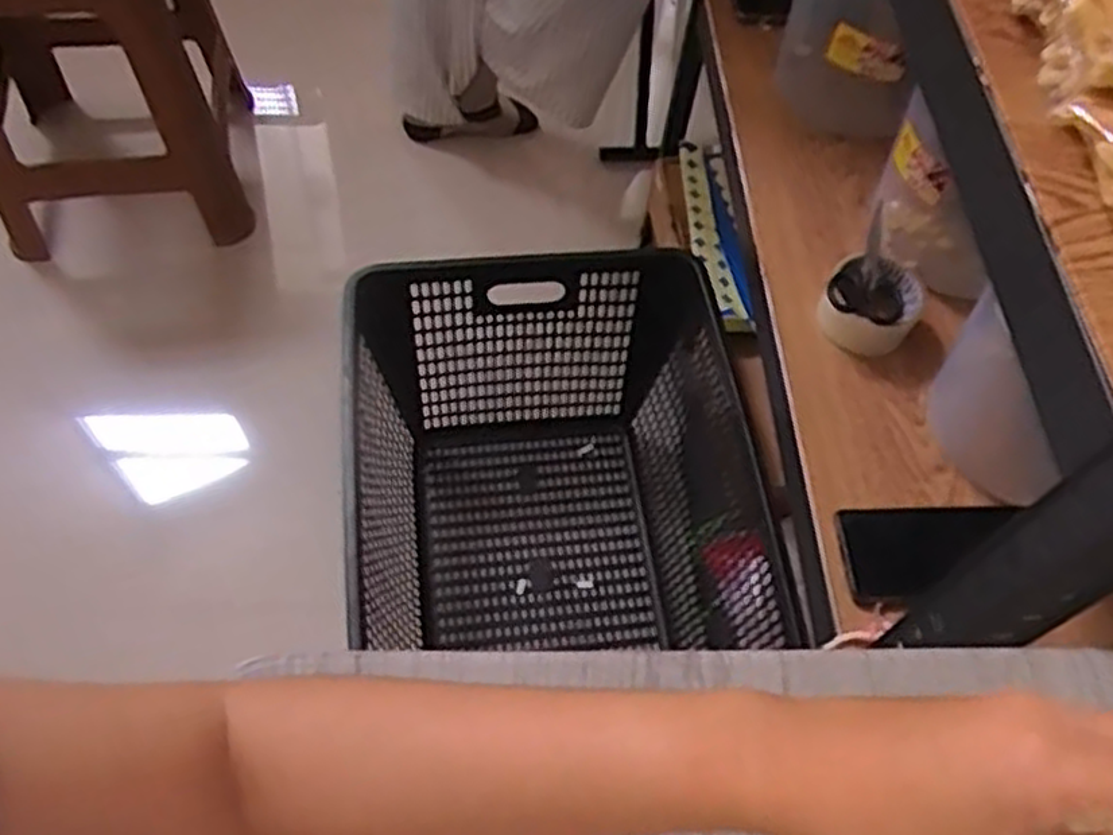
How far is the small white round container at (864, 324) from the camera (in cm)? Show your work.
Opposite edges: (893, 261), (845, 351)
Real span: about 9.4 cm
Apparent span = sqrt((893 - 845)^2 + (351 - 261)^2) = 102 px
Focal length: about 920 px
Depth = focal length * real span / apparent span = 920 * 9.4 / 102 = 84.8 cm
